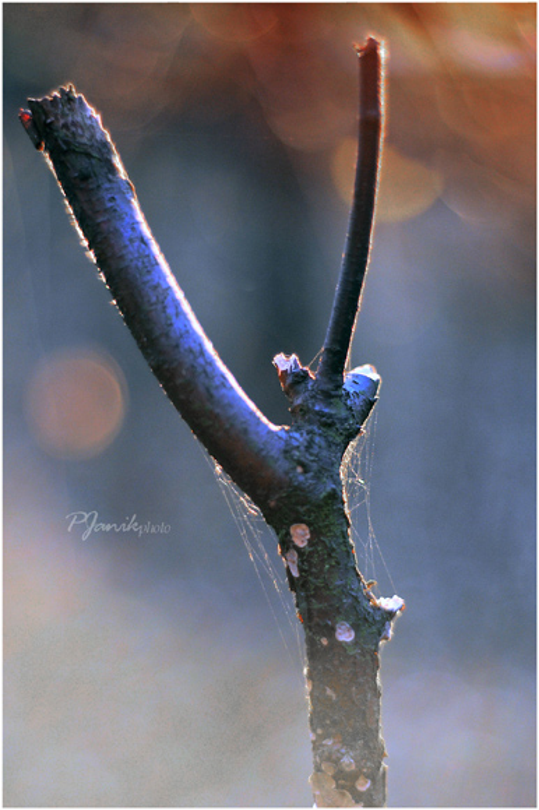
Ignore everything else; how wide is the thin twig at (356, 219)? approx. 0.4 cm
I'm curious how long the thin twig at (356, 219) is. approx. 6.7 cm
Roughly how far is the knot on branch at (327, 402) from the cut branch stub at (154, 295) in the actual scene? approx. 4.4 cm
Depth to the branch fork at (249, 436), please. approx. 12.6 cm
Tell me the width of the knot on branch at (327, 402) in the real world. approx. 2.1 cm
Give me the range from the camera to the thin twig at (356, 219). approx. 12.2 cm
